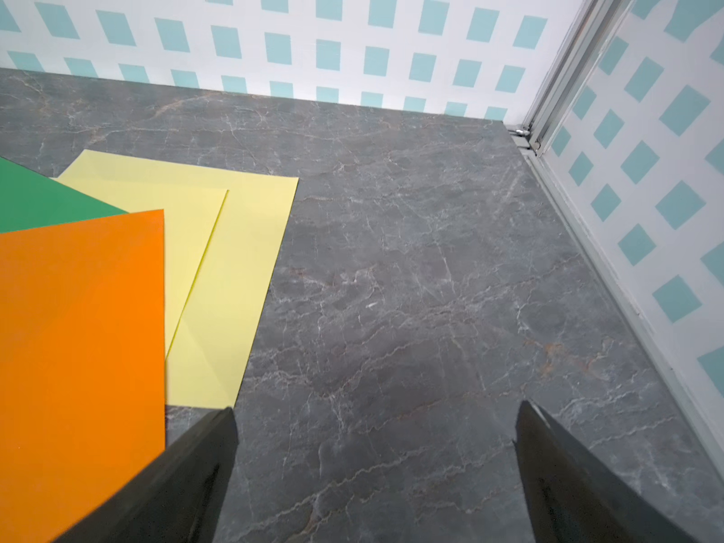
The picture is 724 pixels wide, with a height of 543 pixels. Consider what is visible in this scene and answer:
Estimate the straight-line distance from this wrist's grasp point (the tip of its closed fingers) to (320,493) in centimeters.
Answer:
8.0

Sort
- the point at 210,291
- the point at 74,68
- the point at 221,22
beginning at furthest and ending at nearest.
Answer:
the point at 74,68 → the point at 221,22 → the point at 210,291

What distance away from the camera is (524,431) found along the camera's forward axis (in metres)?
0.088

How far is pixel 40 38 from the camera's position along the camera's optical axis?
0.358 metres

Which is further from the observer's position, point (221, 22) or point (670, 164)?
point (221, 22)

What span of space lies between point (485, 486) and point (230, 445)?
0.442 feet

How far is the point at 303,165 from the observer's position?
301 mm

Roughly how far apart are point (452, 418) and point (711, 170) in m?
0.277

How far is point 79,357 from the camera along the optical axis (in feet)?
0.577

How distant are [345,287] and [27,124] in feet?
1.122

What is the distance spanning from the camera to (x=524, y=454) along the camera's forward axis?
0.089 m

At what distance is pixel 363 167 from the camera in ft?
1.016

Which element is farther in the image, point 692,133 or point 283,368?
point 692,133

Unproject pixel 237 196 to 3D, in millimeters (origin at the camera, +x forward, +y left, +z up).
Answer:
(264, 108, 61)

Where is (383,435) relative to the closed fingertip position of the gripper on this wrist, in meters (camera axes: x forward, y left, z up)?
(0.073, -0.009, -0.036)

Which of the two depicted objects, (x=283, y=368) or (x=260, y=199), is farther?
(x=260, y=199)

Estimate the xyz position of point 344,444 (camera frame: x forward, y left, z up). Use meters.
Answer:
(0.165, 0.009, -0.086)

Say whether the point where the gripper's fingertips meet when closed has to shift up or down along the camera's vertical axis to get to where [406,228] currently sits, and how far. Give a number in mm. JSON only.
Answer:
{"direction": "up", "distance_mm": 84}

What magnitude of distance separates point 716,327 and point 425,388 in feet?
0.782

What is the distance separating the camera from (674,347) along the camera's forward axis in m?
0.256

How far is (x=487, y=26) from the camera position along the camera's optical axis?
35.7 cm

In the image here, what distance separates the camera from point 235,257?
0.743ft

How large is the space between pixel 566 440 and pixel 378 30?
16.68 inches

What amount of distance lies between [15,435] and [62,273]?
94mm

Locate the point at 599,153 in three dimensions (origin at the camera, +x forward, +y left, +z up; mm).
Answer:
(334, -269, 125)

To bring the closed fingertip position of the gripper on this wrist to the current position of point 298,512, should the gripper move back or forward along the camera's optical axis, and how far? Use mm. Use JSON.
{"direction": "forward", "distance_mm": 50}

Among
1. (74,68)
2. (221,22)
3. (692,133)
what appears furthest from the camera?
(74,68)
